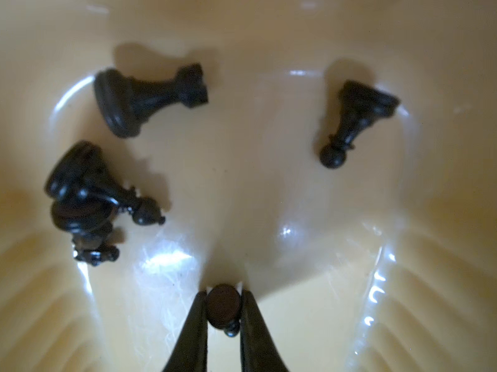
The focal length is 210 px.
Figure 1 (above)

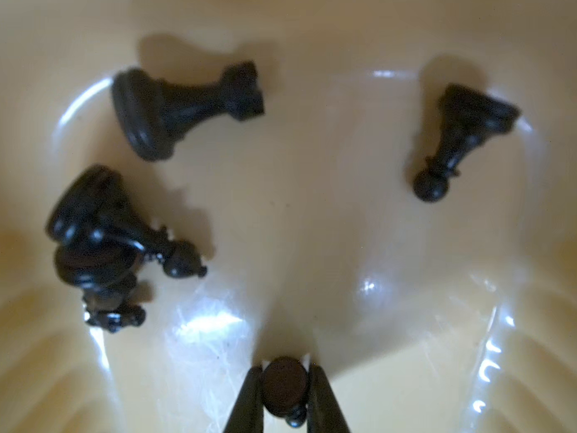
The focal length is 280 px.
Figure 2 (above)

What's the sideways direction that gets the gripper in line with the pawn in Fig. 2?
right
